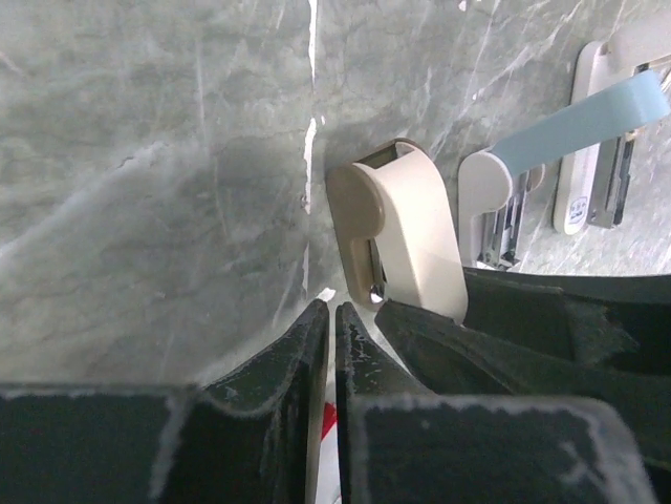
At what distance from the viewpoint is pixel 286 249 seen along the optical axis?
152 millimetres

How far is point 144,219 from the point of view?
120 mm

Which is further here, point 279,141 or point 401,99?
point 401,99

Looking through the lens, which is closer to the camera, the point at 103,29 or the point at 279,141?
the point at 103,29

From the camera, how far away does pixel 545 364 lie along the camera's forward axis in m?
0.107

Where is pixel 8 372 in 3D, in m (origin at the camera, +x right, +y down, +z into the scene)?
(-0.079, 0.029, 0.111)

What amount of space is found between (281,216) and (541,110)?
0.157 metres

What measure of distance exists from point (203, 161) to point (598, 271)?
0.323 metres

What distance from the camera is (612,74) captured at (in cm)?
22.1

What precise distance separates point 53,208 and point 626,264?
0.416 m

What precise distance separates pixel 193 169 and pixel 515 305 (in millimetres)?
107

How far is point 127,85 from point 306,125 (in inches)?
2.08

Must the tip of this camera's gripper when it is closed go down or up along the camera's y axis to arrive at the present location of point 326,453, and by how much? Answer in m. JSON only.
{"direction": "down", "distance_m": 0.061}

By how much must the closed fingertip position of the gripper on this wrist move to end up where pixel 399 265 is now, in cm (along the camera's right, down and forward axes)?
(2.1, -1.4, -1.0)

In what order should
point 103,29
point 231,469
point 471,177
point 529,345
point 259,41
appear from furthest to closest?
point 471,177, point 529,345, point 259,41, point 103,29, point 231,469

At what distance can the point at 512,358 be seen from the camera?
0.113m

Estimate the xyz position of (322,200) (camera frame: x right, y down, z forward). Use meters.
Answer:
(-0.004, -0.018, 0.155)

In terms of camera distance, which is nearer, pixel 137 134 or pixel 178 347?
pixel 137 134

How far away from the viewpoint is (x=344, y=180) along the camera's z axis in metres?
0.143

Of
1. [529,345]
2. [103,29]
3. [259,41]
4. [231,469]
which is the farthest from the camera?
[529,345]

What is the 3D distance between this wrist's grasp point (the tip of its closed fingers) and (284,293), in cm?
1.8

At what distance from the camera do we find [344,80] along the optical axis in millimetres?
147

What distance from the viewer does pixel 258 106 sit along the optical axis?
131 millimetres

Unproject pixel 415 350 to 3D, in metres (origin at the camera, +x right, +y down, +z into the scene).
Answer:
(0.025, 0.030, 0.139)

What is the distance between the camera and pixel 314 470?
111mm

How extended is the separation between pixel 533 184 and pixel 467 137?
3.6 centimetres

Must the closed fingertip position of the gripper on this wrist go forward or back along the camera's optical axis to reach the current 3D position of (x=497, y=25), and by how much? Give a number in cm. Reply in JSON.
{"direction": "forward", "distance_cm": 3.6}
